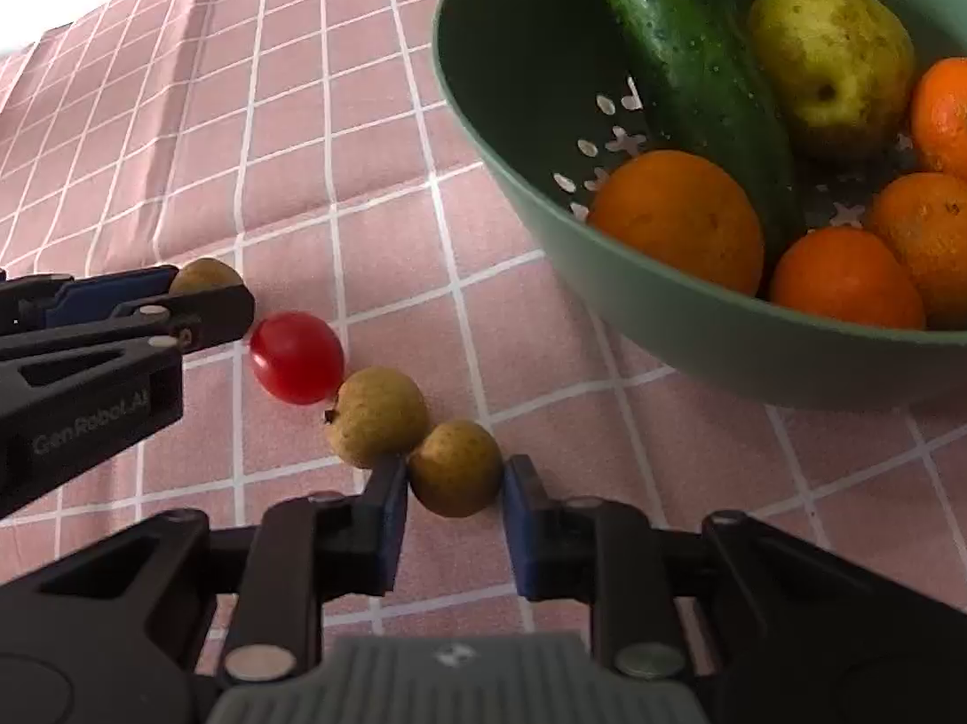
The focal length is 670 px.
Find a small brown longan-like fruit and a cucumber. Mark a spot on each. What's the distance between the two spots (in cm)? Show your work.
Small brown longan-like fruit: at (455, 469), depth ≈ 13.6 cm
Cucumber: at (706, 93), depth ≈ 15.4 cm
Gap across the image ≈ 10.9 cm
Depth gap = 15.4 − 13.6 = 1.8 cm
Distance = √(gap across the image² + depth gap²) = √(10.9² + 1.8²) = 11.0 cm
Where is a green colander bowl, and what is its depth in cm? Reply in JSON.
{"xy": [528, 45], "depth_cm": 18.6}
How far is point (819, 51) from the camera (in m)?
0.15
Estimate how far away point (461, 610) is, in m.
0.15
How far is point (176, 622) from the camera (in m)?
0.07
